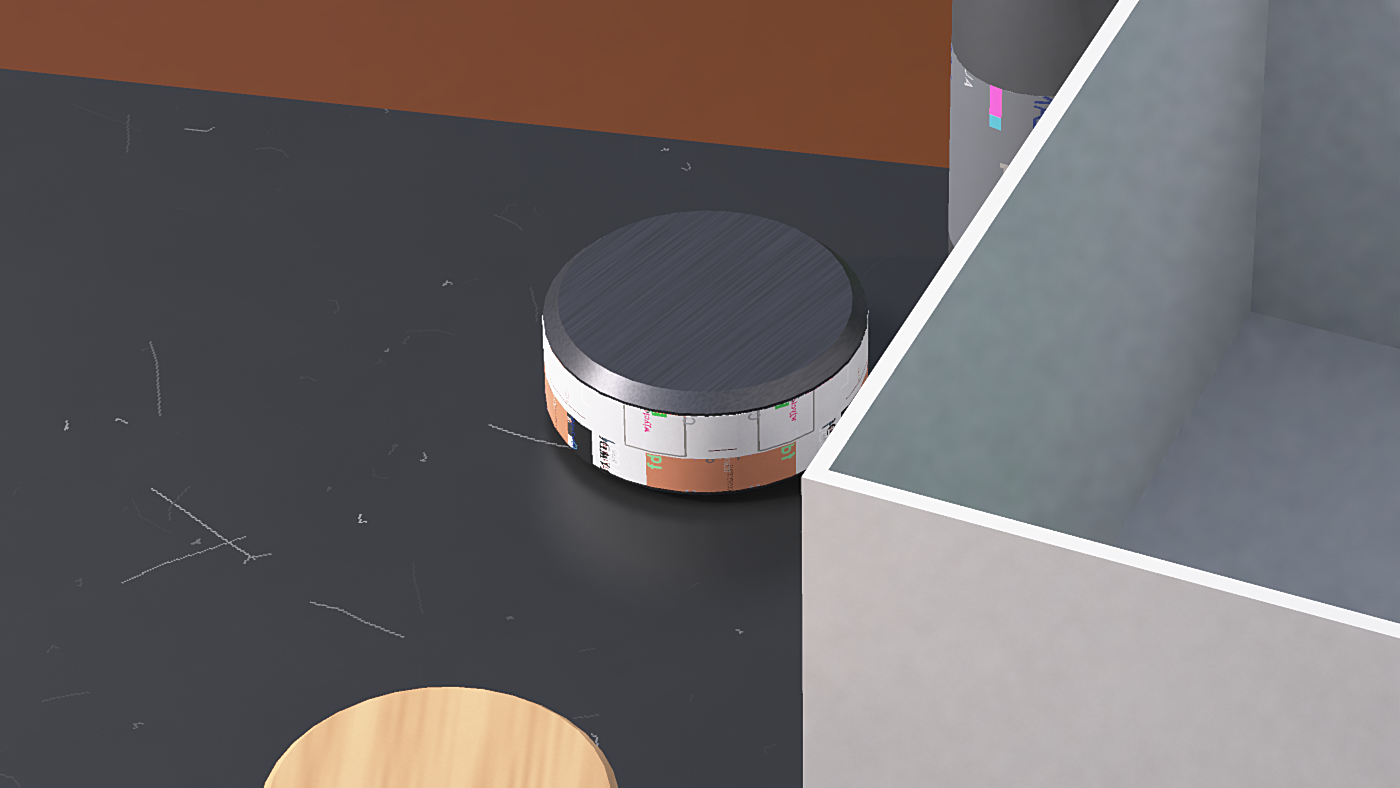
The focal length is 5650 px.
The camera is separated from the surface at <1030, 642> by 121cm.
From the viewpoint of this photo, the surface at <1161, 30> is 137cm away.
In the real scene, the can near <703, 352> and the surface at <958, 246> are separated by 20cm, point to point.
The range from the camera to the can near <703, 352> is 146cm.
